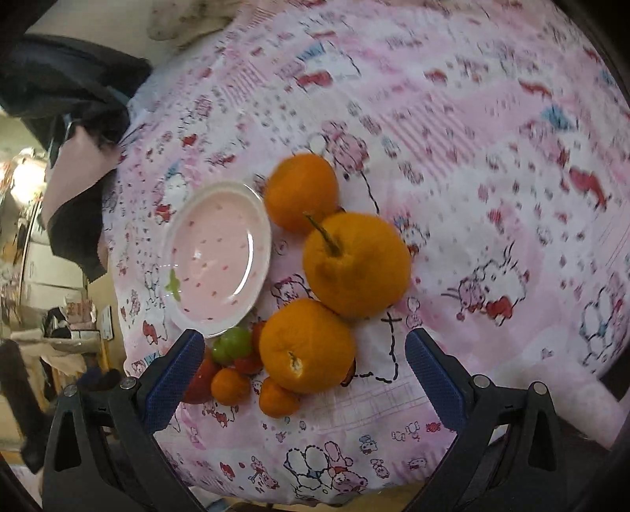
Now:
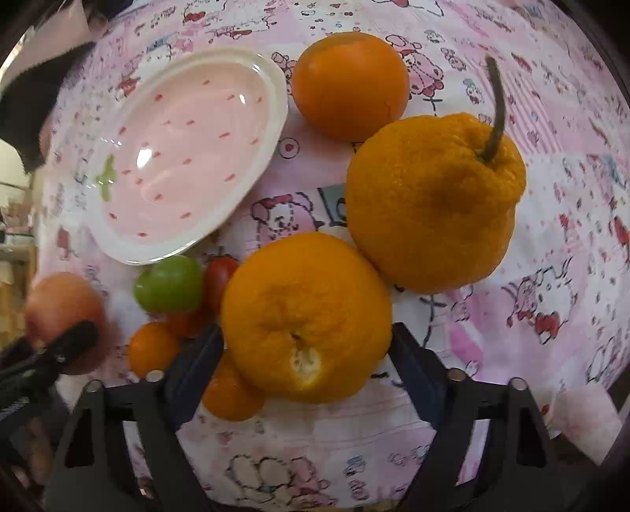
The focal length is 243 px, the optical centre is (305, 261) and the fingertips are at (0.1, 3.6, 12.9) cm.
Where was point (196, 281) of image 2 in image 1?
[248, 339]
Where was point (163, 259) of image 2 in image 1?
[226, 330]
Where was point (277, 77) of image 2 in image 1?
[259, 201]
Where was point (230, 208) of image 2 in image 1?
[256, 294]
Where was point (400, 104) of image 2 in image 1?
[335, 198]
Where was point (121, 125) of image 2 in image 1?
[172, 247]
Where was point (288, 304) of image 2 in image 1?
[285, 338]
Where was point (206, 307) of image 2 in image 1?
[256, 353]
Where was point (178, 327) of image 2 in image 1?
[241, 368]
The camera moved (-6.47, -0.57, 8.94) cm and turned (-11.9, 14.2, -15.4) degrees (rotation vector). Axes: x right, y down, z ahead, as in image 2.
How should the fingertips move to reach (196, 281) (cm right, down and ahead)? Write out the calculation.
In image 1: (248, 339)
Lens distortion: small
Corrected for the turn = (248, 339) rotated by (11.9, -14.2, 15.4) degrees = (169, 264)
Disparity in x = 169 - 196 = -27 px
Pixels from centre = 169 - 305 = -136 px
Depth = (focal length * move right - pixels from centre * move ahead) / disparity = (243 * (-6.47) - (-136) * 8.94) / (-27) = (-1572.21 - (-1215.84)) / (-27) = -356.37 / (-27) = 13.2 cm
Right of the camera: about -6.3 cm
Down from the camera: about 1.2 cm
From the fingertips = (right, down, depth) - fingertips = (-6.3, 1.2, 13.2) - (0.1, 3.6, 12.9) = (-6.4, -2.4, 0.3) cm
Between the fingers? no
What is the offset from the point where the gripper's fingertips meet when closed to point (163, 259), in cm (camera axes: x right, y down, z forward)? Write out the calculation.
In image 1: (226, 330)
Lens distortion: too large to triangulate
Depth: about 12.4 cm
Right of the camera: about -8.2 cm
Down from the camera: about -0.1 cm
From the fingertips = (right, down, depth) - fingertips = (-8.2, -0.1, 12.4) - (0.1, 3.6, 12.9) = (-8.3, -3.7, -0.5) cm
Between the fingers? no
